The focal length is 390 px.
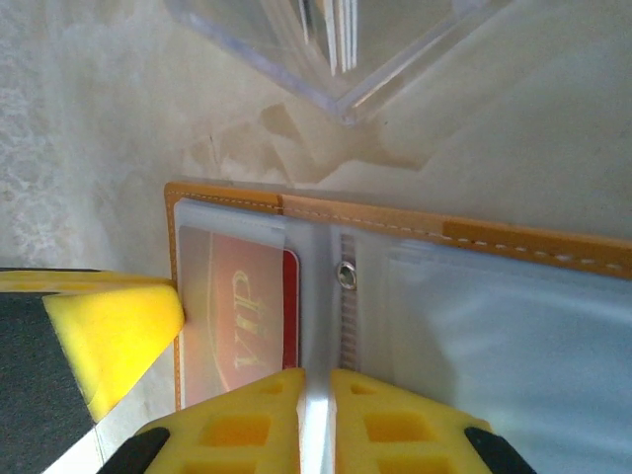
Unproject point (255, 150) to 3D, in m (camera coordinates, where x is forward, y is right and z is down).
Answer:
(0.104, -0.016, -0.024)

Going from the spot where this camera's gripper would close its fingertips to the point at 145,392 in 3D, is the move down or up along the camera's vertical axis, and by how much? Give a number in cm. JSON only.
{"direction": "down", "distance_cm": 4.3}

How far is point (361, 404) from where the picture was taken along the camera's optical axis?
0.072m

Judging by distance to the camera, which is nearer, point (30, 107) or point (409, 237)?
point (409, 237)

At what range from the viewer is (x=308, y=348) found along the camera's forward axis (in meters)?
0.095

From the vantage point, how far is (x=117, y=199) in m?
0.172

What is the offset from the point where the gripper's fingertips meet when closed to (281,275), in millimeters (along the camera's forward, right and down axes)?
(2, -9, -27)

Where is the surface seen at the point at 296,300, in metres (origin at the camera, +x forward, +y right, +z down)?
(0.094, -0.005, 0.014)

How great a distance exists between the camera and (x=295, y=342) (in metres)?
0.097

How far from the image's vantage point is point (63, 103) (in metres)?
0.192

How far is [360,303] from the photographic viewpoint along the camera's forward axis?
86mm

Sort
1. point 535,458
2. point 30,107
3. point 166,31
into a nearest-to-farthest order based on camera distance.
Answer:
point 535,458 < point 166,31 < point 30,107

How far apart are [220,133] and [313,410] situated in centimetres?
8.1

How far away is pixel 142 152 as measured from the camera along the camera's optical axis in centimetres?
14.7

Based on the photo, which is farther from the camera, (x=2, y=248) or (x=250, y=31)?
(x=2, y=248)

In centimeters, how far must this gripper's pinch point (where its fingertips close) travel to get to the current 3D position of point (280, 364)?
1.3

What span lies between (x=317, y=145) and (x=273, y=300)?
40mm

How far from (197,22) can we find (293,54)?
4.0 cm

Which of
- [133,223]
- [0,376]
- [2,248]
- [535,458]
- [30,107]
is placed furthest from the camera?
[2,248]

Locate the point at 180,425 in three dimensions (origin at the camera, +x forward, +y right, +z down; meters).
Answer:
(0.065, -0.023, 0.031)

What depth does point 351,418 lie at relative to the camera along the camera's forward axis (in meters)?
0.067

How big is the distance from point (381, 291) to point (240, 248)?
0.140ft

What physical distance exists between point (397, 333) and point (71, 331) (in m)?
0.077

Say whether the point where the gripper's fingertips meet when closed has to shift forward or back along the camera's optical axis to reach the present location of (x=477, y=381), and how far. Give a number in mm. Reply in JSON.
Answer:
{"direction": "back", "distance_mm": 21}

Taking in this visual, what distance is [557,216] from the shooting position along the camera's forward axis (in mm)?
60
